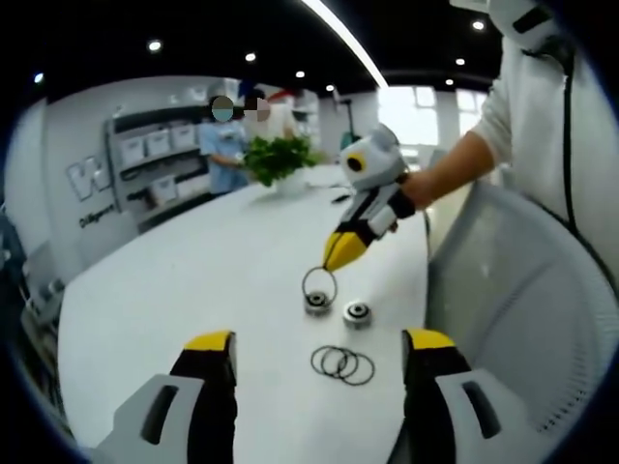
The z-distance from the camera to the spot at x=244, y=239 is 22.2 inches.
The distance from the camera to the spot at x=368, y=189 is 10.7 inches.
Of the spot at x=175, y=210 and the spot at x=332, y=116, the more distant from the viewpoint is the spot at x=332, y=116.
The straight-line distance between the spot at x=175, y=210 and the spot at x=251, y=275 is 100.5 inches.
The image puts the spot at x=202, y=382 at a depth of 2.2 inches.
